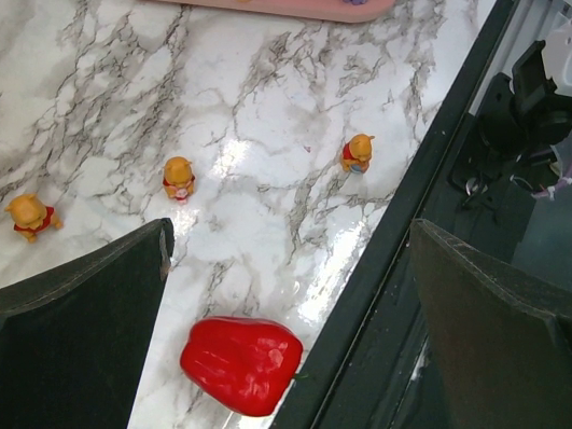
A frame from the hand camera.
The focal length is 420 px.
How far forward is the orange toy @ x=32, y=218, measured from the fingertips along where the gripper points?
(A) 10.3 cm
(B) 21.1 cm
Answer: (A) 10.3 cm
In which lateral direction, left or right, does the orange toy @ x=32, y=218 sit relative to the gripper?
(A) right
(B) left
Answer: (B) left
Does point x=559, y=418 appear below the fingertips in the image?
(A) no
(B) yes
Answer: (B) yes
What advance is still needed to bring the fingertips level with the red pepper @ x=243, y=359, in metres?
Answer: 0.016 m
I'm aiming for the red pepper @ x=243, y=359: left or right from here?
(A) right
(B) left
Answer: (B) left
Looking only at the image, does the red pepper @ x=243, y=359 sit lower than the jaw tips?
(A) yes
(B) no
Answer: (A) yes
